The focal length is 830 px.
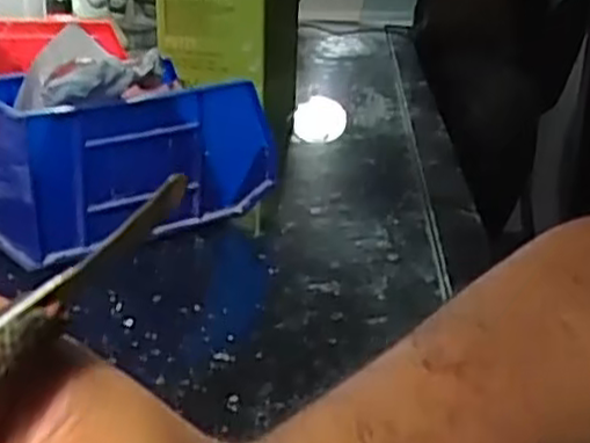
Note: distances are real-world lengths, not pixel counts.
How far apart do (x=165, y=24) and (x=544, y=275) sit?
0.540 metres

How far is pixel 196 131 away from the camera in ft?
1.601

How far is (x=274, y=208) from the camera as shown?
21.19 inches

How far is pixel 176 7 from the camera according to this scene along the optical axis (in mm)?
719

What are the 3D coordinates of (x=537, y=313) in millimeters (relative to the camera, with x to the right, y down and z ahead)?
(75, 28, 263)

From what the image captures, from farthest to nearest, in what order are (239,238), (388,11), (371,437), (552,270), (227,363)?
(388,11)
(239,238)
(227,363)
(552,270)
(371,437)

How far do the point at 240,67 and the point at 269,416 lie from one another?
445mm

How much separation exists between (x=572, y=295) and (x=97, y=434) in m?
0.183

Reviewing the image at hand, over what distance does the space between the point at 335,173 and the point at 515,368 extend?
38.2 centimetres

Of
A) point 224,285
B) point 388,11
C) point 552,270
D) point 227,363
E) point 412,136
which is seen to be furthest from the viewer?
point 388,11

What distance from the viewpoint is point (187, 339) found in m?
0.383

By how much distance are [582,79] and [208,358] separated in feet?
5.558

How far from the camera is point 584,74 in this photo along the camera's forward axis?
1854 millimetres

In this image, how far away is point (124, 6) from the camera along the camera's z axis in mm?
1532

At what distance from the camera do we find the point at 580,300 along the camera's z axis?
272 mm

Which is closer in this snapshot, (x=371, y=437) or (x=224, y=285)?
(x=371, y=437)

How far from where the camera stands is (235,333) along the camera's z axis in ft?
1.268

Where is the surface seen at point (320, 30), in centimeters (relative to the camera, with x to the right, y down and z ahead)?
(4.2, -31.8, 138.8)

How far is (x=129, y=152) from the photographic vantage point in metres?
0.460

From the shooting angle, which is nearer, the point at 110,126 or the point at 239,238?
the point at 110,126

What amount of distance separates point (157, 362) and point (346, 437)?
178 millimetres

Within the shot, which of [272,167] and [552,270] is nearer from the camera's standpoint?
[552,270]

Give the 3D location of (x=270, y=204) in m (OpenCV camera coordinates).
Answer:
(-0.016, -0.011, 0.538)
